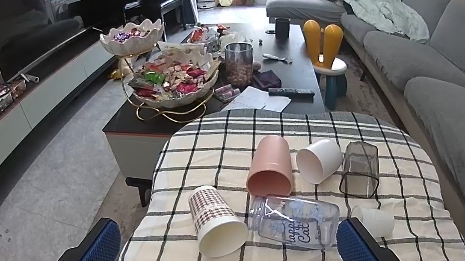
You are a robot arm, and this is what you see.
To bring the camera into contact with one of the TV or the pink cup at [270, 176], which needs more travel?
The TV
With x set to the TV's center column, would img[:, :x] contain the pink cup at [270, 176]'s center?
No
If the TV were shoved to the left across the picture, would it head toward the middle or the edge?
The edge
Judging sizes from this photo as if everything were the same distance away, would you underestimate or overestimate the size of the plaid paper cup at [220, 230] relative to the TV?
Overestimate
